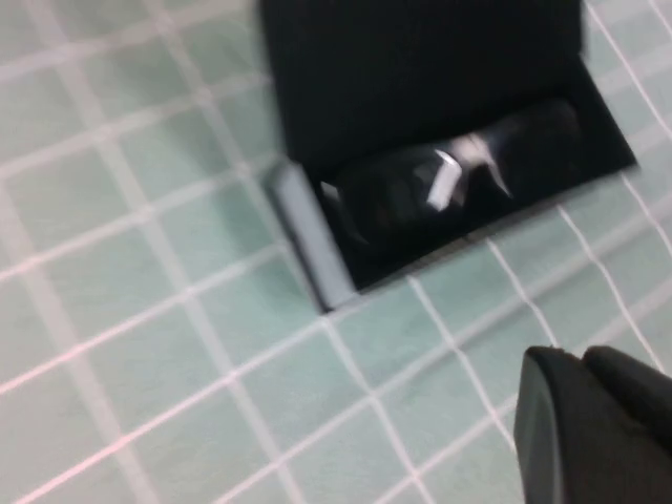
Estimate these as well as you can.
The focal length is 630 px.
Please tell me the depth of point (105, 378) as seen from the camera. I need it in millimetres. 241 mm.
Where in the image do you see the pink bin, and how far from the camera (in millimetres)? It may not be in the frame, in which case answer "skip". skip
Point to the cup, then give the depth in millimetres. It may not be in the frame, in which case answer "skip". skip
Give the pixel coordinates of the case. It may not be in the frame, in which case answer "skip". (311, 247)
